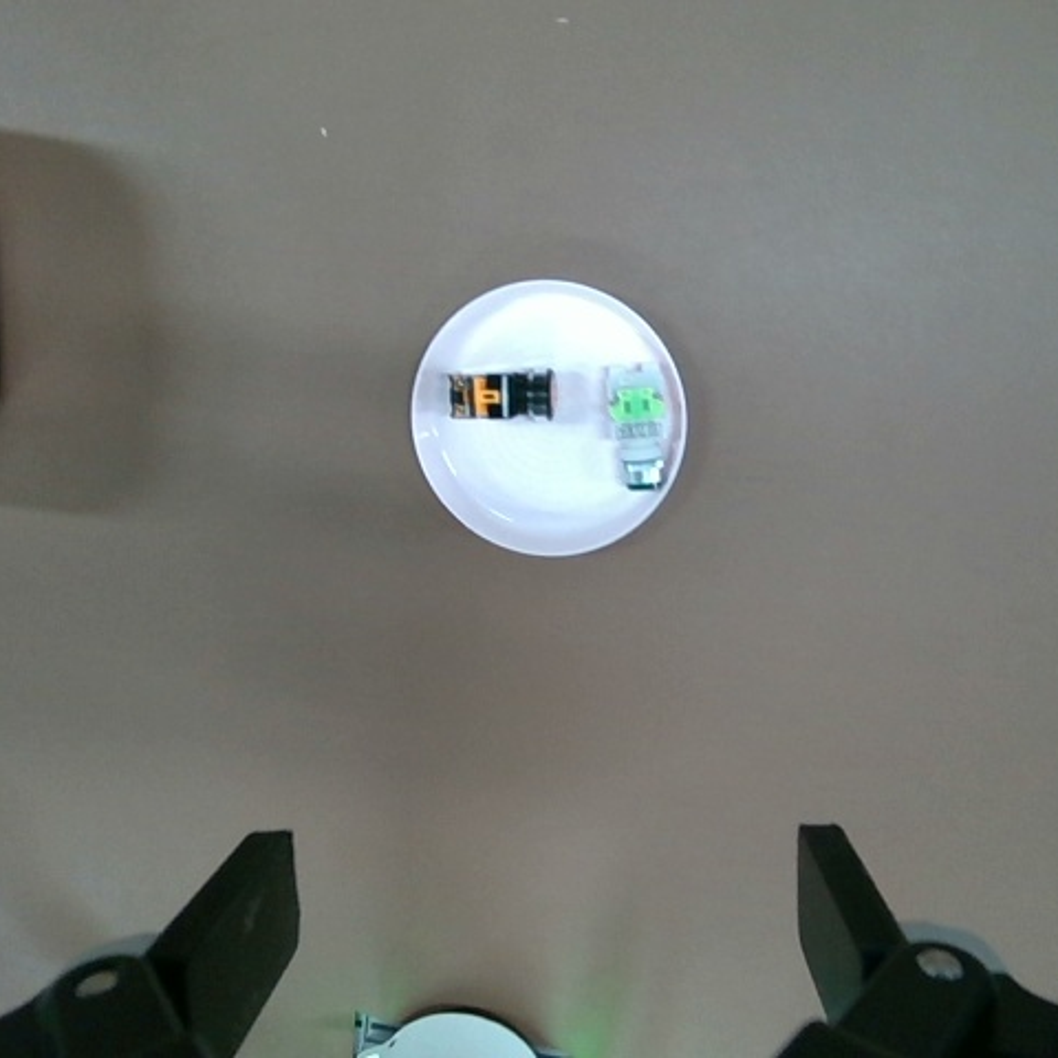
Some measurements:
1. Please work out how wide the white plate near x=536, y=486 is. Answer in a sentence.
Edge to edge, the white plate near x=536, y=486 spans 184 millimetres.
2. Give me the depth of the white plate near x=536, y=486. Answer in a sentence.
From where the picture was taken, the white plate near x=536, y=486 is about 594 millimetres away.
